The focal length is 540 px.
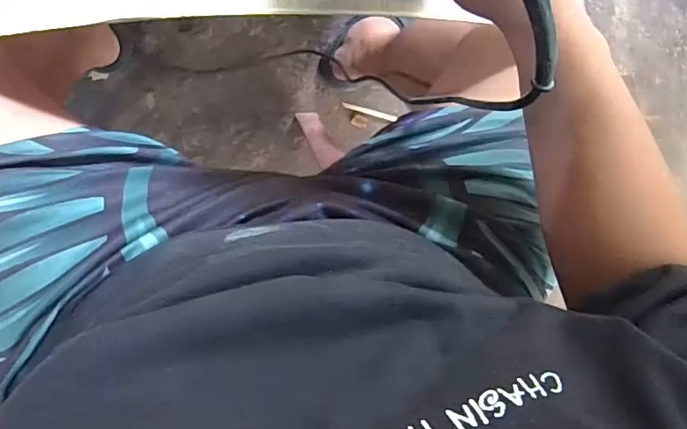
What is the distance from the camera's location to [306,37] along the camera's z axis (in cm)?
91.5

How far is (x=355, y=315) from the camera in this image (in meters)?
0.231

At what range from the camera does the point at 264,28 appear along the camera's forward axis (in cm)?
86.4

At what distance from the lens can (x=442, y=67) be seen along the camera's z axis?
0.571m

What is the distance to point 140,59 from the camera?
838 millimetres

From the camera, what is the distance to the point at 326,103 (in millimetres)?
956
